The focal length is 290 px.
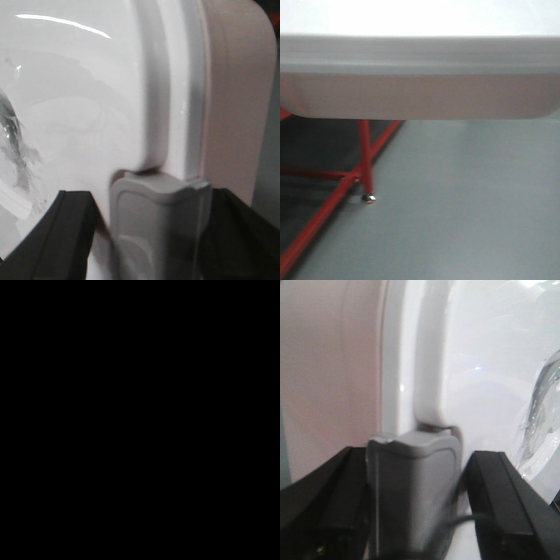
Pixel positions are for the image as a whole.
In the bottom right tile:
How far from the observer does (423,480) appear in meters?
0.092

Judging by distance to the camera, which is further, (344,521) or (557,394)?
(557,394)

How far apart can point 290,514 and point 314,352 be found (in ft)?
0.218

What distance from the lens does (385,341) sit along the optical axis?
8.8cm

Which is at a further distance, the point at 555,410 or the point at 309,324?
the point at 555,410

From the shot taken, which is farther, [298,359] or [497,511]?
[298,359]

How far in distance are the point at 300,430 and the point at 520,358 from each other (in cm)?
12.0

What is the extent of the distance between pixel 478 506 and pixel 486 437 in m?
0.045

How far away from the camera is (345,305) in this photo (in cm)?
9.4

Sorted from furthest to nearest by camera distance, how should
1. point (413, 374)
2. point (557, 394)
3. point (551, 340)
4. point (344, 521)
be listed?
point (557, 394) > point (551, 340) > point (413, 374) > point (344, 521)

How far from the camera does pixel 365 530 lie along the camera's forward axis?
0.312 feet

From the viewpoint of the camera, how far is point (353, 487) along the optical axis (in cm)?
8.9

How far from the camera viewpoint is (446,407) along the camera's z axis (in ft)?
0.336

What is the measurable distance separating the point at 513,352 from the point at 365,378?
0.234 ft

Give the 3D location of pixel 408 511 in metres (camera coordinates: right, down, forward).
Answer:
(-0.004, 0.030, 0.096)

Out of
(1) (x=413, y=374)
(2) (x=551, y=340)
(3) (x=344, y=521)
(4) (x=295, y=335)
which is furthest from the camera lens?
(2) (x=551, y=340)

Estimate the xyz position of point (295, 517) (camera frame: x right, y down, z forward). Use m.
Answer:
(-0.029, 0.022, 0.067)

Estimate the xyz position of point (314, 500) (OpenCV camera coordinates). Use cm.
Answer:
(-2.8, 2.1, 7.6)

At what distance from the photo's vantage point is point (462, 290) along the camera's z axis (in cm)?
9.3

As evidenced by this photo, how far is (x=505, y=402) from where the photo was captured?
142 mm

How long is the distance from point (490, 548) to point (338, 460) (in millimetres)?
55

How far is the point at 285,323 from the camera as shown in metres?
0.129

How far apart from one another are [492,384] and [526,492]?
4.6cm
